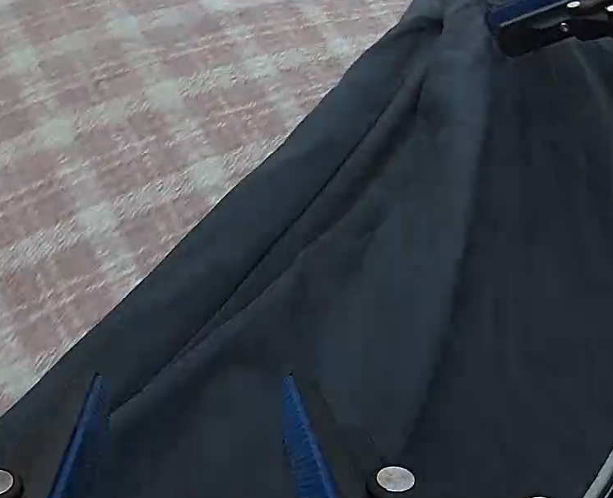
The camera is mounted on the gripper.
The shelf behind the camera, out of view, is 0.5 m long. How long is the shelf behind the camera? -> The shelf behind the camera is 0.5 m long.
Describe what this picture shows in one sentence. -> A robot gripper with blue-lined jaws is over a dark, creased piece of fabric lying on a pink and white plaid surface, with part of another blue and black device at the top right.
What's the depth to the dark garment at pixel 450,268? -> 209 mm.
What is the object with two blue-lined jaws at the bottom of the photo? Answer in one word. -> Gripper
